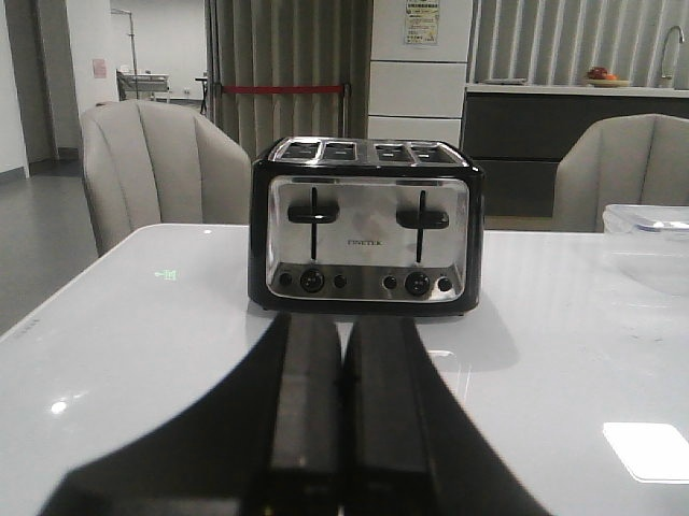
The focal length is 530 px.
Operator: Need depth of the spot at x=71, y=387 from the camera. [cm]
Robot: 46.2 centimeters.
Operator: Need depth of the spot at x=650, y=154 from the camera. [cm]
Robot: 164.3 centimeters.
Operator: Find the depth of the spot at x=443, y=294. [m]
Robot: 0.579 meters.
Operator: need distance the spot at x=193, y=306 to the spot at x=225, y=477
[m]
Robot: 0.583 meters.
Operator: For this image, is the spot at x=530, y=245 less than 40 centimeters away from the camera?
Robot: No.
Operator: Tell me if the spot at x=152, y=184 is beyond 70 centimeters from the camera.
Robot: Yes.
